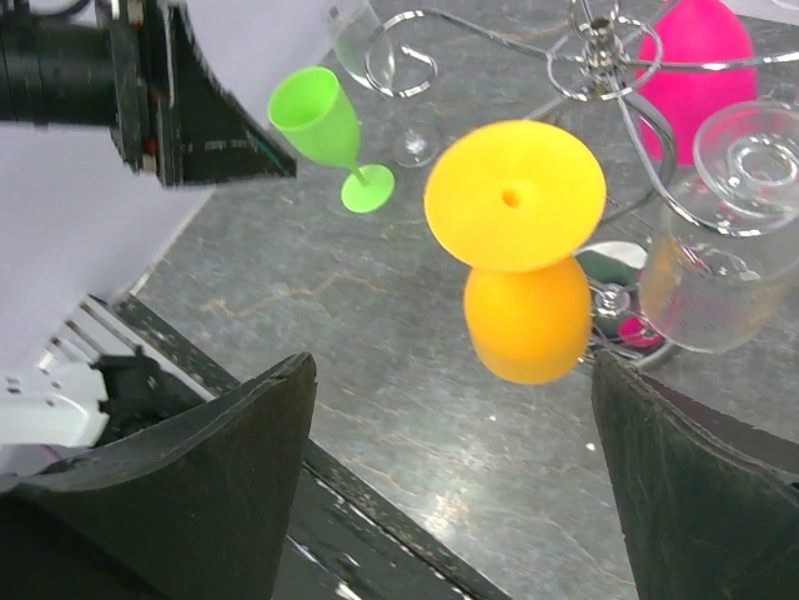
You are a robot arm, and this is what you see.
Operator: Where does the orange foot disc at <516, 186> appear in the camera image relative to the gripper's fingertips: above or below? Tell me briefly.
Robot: In the camera image, the orange foot disc at <516, 186> is above the gripper's fingertips.
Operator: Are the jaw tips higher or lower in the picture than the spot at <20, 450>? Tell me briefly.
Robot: The jaw tips are higher in the picture.
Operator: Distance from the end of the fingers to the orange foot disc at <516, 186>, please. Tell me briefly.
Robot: About 10.9 cm straight-line.
